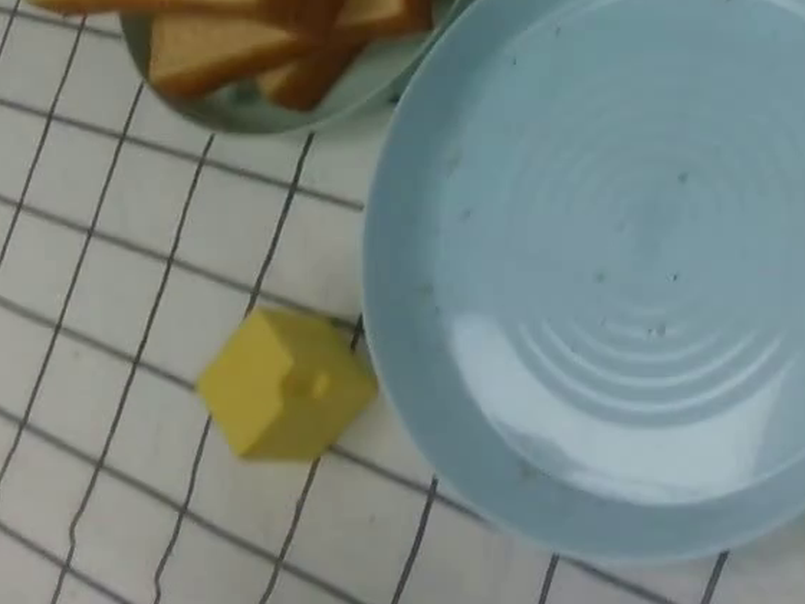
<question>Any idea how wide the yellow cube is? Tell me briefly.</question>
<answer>Approximately 0.049 m.</answer>
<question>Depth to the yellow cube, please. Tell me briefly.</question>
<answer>Estimated at 0.401 m.</answer>
